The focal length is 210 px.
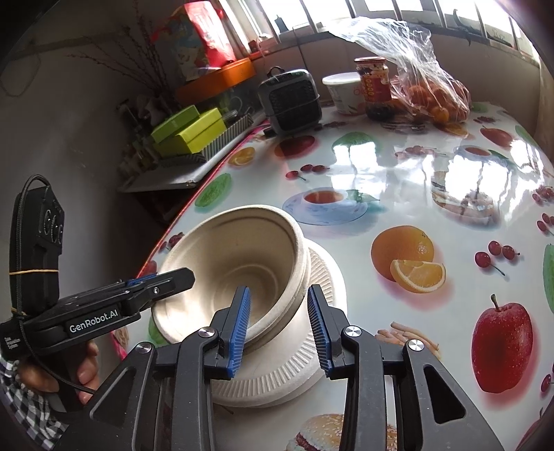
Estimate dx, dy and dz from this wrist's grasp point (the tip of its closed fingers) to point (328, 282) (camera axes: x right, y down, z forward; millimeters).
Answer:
(41, 1, 39)

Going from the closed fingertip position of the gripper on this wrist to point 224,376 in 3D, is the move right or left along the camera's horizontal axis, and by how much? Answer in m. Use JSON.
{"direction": "left", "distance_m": 0.020}

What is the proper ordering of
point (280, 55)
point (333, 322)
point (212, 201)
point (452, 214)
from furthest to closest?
point (280, 55)
point (212, 201)
point (452, 214)
point (333, 322)

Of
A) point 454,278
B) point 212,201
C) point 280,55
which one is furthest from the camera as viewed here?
point 280,55

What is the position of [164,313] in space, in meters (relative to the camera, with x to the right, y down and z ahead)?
(-0.083, 0.058, 0.136)

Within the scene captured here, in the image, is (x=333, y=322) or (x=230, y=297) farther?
(x=230, y=297)

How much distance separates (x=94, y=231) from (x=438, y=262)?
1225 mm

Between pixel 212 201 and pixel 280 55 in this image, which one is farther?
pixel 280 55

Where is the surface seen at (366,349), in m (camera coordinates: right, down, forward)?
(0.032, 0.040, 0.063)

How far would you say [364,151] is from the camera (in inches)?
11.82

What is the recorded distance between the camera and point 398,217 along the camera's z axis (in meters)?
0.20

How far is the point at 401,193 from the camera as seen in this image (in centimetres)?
22.2

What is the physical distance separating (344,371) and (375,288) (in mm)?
124

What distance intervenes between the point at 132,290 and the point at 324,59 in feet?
2.49

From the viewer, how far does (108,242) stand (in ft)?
2.79

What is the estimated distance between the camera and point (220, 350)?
2.83 inches

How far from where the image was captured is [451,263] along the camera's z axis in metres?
0.15

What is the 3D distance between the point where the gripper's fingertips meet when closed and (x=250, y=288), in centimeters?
6.0

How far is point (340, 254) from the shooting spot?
206mm

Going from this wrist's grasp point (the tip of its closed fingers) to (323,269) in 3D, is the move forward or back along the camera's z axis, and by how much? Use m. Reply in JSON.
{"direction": "forward", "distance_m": 0.047}

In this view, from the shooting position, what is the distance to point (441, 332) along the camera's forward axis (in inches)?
4.69

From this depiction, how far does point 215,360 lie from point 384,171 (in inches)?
11.28

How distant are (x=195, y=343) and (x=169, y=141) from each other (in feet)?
2.08

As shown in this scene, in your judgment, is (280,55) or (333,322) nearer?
(333,322)

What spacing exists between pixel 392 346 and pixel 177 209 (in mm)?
1043

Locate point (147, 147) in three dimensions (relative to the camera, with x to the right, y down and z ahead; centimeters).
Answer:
(-53.6, -36.7, 71.2)

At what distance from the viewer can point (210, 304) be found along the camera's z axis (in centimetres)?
18.1
